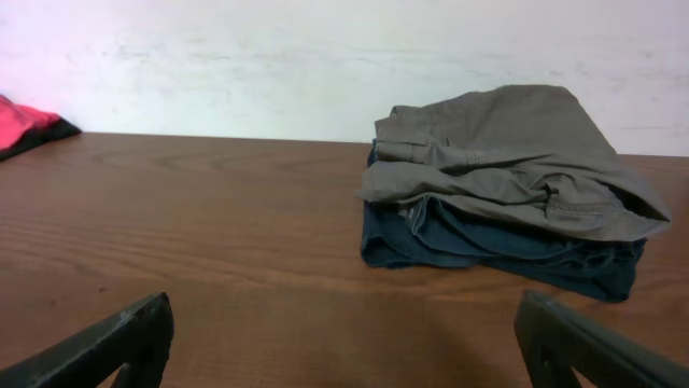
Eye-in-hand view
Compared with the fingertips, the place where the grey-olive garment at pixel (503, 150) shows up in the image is higher.
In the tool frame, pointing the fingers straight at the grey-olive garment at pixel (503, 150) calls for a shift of 5.9 in to the right and 1.1 in down.
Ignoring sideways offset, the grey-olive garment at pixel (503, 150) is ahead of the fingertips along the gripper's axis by 9.5 in.
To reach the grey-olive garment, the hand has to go right.
